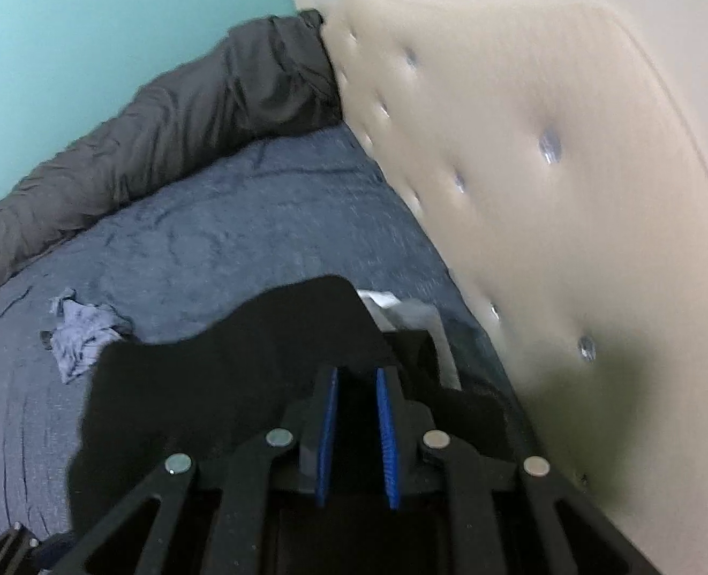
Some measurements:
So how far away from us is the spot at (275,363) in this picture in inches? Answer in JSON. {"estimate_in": 5.4}
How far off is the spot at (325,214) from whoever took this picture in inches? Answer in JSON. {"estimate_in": 19.9}
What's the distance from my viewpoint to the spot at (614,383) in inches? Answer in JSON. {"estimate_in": 6.1}
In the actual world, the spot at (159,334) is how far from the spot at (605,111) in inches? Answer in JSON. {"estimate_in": 22.6}
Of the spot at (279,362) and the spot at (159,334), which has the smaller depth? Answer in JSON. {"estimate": "spot at (279,362)"}
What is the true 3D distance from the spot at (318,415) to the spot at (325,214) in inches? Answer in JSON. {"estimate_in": 17.6}
